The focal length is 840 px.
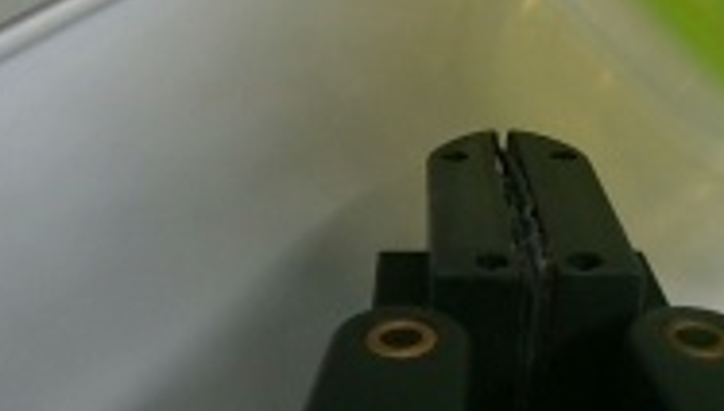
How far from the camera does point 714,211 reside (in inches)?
4.83

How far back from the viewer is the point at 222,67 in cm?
13.9

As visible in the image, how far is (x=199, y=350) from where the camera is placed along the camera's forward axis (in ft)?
0.388

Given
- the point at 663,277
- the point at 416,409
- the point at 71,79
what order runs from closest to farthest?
the point at 416,409 < the point at 663,277 < the point at 71,79

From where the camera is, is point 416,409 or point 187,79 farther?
point 187,79

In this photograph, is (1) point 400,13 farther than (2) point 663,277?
Yes

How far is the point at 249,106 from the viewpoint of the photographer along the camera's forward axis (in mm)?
136

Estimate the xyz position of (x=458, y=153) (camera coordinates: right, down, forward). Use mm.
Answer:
(12, -6, 103)

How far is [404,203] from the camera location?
130mm

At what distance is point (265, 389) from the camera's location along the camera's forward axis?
0.117 metres

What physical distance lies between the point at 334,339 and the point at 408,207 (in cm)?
5.8

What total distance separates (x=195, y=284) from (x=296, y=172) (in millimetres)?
23

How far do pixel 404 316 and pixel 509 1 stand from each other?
0.278 ft

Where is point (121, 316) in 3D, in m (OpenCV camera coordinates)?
(-0.033, 0.015, 0.120)

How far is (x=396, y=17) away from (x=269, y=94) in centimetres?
2.7

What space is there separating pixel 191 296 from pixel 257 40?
0.045 meters

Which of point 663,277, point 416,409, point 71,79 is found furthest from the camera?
point 71,79

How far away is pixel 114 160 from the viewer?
0.427 feet

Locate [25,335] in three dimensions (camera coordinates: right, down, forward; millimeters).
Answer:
(-45, 17, 118)

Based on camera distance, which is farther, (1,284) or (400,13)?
(400,13)

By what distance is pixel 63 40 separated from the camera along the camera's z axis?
0.139m

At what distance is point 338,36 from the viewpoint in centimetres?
14.3
